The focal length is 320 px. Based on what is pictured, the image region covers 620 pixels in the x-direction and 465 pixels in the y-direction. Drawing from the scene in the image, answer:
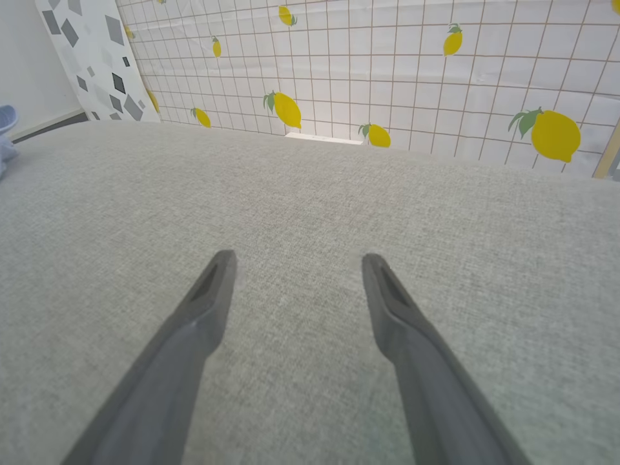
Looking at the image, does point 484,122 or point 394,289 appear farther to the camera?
point 484,122

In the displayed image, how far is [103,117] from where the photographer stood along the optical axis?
1.32 metres

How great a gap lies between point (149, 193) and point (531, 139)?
69.2 cm

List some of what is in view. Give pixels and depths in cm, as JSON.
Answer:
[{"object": "lemon-print grid panel", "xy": [390, 77], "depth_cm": 68.5}]

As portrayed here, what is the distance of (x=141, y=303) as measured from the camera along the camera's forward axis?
0.14 meters

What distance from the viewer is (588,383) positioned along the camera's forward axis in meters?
0.10

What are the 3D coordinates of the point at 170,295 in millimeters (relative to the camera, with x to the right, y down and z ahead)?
(-63, 29, 141)

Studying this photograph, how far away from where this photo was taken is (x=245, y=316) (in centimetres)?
12.9

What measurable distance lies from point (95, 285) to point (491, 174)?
0.795 ft

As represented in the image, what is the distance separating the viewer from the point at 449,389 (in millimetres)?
64

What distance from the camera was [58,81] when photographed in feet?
5.18

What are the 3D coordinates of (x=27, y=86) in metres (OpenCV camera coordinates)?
(-1.432, -0.746, 1.471)

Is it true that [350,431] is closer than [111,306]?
Yes

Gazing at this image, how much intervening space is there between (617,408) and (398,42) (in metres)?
0.70

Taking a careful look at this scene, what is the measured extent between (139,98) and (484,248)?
4.281 ft

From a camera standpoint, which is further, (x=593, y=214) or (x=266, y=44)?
(x=266, y=44)

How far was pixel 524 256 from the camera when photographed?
0.15 metres

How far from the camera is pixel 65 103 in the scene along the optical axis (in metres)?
1.65
